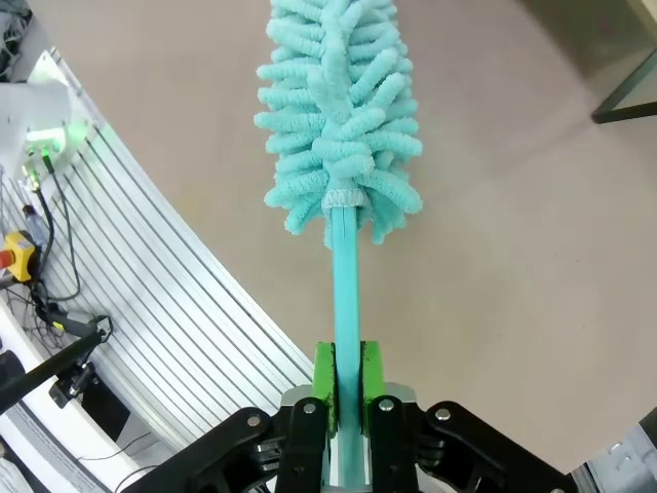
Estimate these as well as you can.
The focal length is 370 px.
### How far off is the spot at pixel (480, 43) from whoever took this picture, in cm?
Approximately 29 centimeters

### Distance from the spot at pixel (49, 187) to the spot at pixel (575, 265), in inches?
Approximately 32 inches

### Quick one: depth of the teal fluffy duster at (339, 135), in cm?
Approximately 12 centimeters

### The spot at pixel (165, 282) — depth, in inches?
Approximately 22 inches

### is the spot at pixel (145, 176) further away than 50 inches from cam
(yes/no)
No

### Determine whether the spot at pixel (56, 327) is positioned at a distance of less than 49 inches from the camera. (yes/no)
Yes

